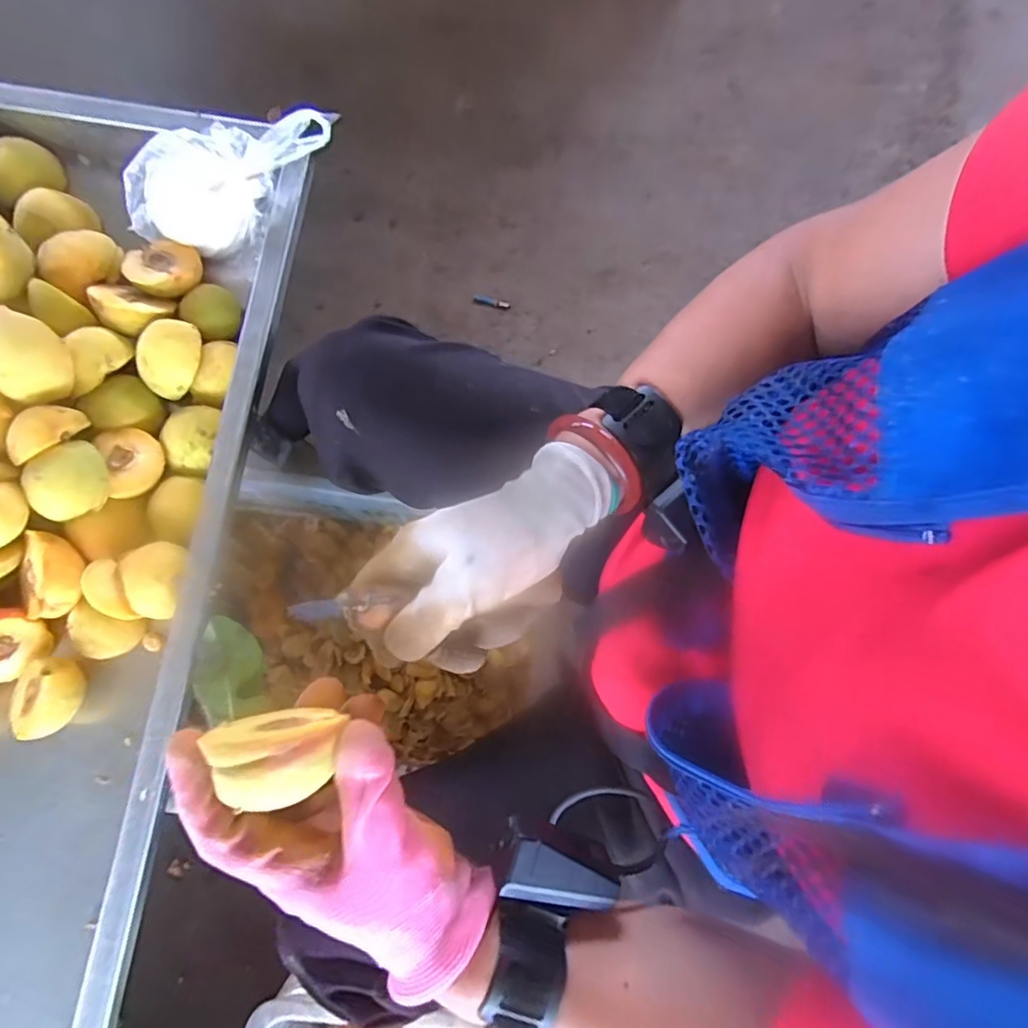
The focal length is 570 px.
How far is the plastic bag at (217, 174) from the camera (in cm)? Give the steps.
Endpoints: (123, 173), (330, 140)
True size ≈ 18.2 cm
Size in pixels = √((330 - 123)² + (173 - 140)²) = 210 px
Distance = focal length × true size / size in pixels = 570 × 18.2 / 210 = 49.4 cm
